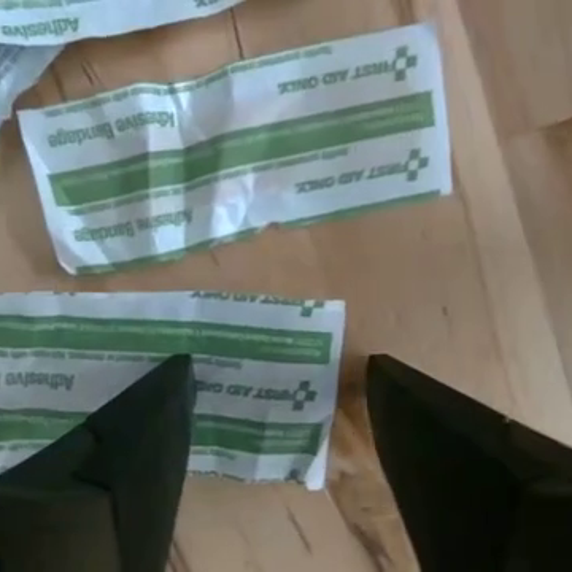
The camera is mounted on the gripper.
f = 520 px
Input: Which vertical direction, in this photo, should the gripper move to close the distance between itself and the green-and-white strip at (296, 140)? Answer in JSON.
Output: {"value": "up"}
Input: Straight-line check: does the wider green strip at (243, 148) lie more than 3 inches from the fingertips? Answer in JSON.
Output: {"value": false}
